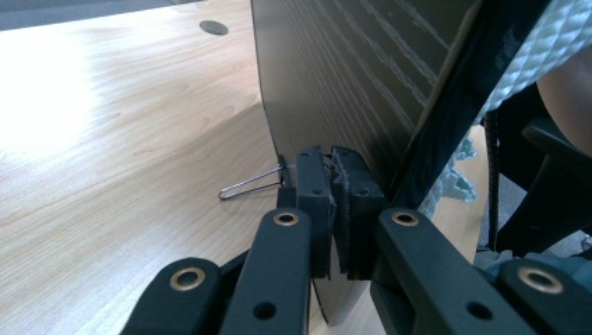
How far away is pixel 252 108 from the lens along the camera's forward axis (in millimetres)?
409

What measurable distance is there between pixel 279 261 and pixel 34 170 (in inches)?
11.91

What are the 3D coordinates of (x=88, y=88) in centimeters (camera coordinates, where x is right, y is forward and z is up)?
(-23.6, 34.2, 9.0)

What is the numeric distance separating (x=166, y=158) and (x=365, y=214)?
27.8 centimetres

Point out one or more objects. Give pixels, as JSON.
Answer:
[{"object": "wire clip handle", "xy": [247, 186]}]

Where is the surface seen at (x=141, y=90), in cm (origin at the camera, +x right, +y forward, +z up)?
(-18.7, 36.6, 9.4)

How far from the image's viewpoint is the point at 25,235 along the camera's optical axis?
0.228 meters

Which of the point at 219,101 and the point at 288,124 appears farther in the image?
the point at 219,101

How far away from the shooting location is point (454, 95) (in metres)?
0.065

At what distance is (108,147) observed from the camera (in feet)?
0.986

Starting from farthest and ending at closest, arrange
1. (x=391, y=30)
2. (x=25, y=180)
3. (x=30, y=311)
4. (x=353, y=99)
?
(x=25, y=180) → (x=30, y=311) → (x=353, y=99) → (x=391, y=30)

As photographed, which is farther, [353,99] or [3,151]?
[3,151]

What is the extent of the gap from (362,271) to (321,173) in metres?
0.031

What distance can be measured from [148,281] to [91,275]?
0.040 m

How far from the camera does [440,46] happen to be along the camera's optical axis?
0.064 m

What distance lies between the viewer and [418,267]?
57mm

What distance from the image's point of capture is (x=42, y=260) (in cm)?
22.2

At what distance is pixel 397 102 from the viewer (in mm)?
83
